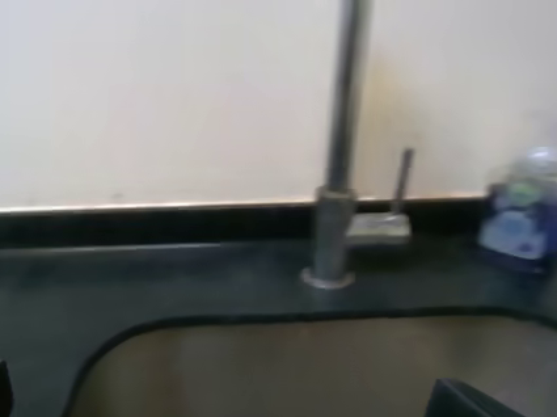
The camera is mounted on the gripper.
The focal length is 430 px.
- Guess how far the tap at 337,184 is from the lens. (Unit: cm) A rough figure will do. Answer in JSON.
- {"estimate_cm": 41}
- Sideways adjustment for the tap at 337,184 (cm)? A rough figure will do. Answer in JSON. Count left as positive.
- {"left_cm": -11}
